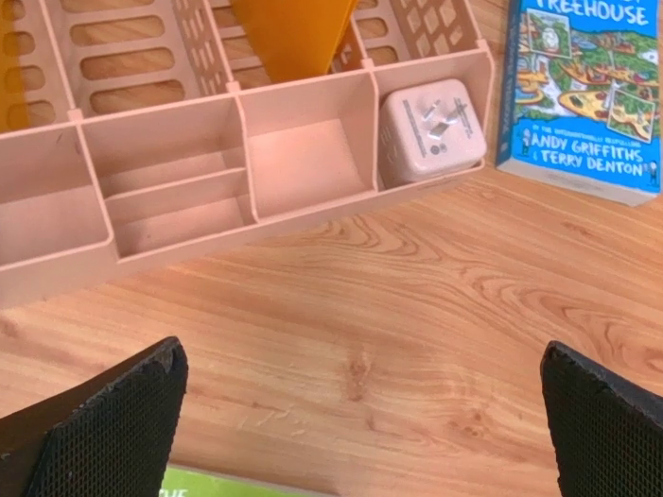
Looking at the gripper, is the white plug seen at (430, 130) off to its left or its right?
Answer:
right
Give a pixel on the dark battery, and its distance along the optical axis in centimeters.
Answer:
not in frame
